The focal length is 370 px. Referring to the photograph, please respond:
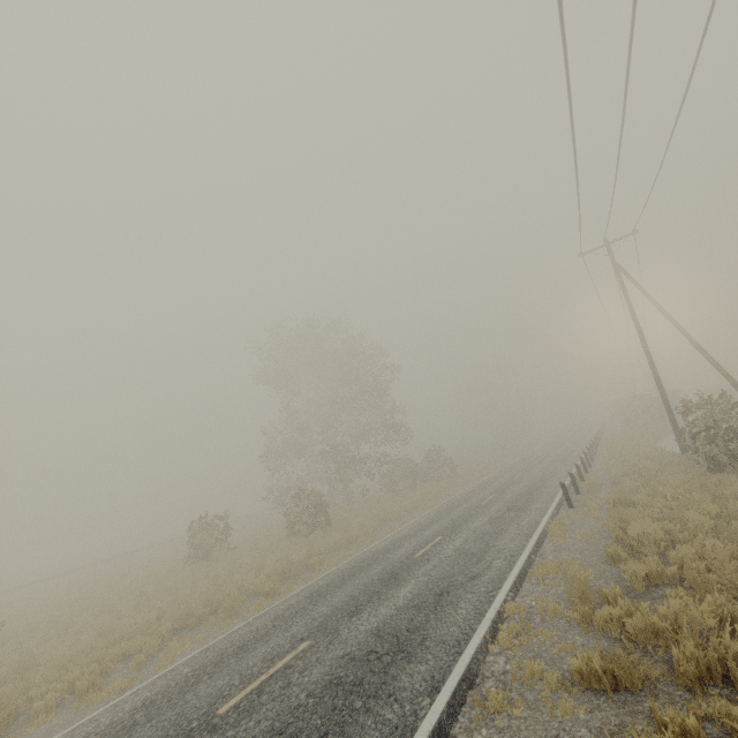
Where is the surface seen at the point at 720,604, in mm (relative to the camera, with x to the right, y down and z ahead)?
(5516, 3705, 5797)

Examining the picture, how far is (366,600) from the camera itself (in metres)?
9.62

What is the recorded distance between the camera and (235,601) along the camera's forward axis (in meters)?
13.0

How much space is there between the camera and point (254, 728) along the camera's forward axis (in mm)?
5609

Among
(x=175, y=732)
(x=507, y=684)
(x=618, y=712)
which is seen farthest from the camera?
(x=175, y=732)

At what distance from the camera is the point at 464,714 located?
5.14 metres

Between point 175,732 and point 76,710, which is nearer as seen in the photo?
point 175,732

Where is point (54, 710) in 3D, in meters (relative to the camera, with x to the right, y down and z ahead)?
(-7.31, 7.96, 8.59)

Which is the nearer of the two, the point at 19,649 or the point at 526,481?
the point at 19,649

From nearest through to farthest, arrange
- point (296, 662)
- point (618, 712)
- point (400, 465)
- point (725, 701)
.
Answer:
point (725, 701) < point (618, 712) < point (296, 662) < point (400, 465)

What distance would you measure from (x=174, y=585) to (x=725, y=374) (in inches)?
1109

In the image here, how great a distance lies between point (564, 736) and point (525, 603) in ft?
11.8

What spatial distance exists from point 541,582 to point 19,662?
51.8 ft

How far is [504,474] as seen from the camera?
2817 cm

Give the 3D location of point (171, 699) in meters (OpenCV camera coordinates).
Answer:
(-3.84, 6.42, 7.17)

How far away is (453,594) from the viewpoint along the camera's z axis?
8.73m

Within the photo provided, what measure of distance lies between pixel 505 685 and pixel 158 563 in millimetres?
31575

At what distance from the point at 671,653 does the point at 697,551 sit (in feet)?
13.1

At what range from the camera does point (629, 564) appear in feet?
24.1

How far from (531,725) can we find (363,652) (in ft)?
10.9

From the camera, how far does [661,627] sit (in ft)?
18.1

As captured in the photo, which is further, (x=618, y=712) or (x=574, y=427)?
(x=574, y=427)

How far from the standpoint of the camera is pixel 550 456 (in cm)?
3253
